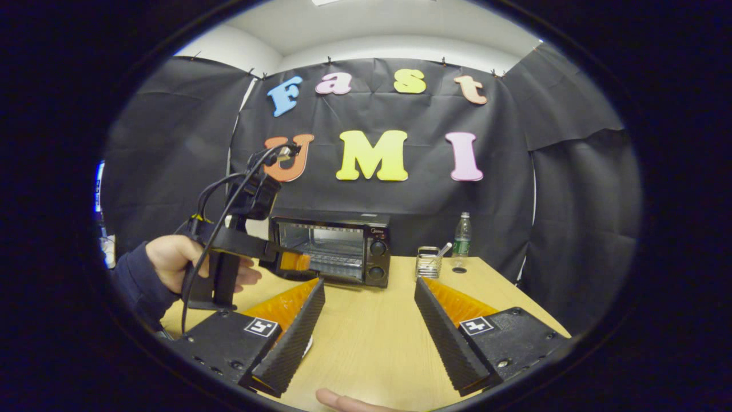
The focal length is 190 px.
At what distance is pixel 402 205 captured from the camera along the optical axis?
83.9 centimetres

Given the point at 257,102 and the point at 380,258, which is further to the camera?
the point at 257,102

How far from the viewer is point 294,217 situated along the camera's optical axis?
1.604ft

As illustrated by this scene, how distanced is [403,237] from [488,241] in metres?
0.45

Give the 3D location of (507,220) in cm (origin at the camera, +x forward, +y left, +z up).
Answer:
(74.8, -72.2, -6.1)

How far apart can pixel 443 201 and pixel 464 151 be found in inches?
12.53

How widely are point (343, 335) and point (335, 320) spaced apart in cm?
5.3

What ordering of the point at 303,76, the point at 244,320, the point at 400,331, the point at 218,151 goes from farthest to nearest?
1. the point at 303,76
2. the point at 218,151
3. the point at 400,331
4. the point at 244,320

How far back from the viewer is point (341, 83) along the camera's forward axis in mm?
879

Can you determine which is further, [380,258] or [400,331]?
[380,258]

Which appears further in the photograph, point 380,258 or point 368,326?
point 380,258

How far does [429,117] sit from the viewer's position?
0.83 m

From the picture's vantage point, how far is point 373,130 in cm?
87.9

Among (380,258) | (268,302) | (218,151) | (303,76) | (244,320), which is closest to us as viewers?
(244,320)

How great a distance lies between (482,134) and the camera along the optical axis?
76.7 cm

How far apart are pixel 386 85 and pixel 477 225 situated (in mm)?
1028

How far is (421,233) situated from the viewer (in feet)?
2.68

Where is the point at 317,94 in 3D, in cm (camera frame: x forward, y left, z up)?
(89.3, 31.5, 81.2)

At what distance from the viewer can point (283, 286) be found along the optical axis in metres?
0.44

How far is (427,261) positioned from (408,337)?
0.28 meters

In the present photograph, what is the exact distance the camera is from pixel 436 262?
480 mm

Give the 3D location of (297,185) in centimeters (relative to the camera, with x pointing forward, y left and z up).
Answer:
(92.7, 38.1, 15.0)

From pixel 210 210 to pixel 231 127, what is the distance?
56.2cm
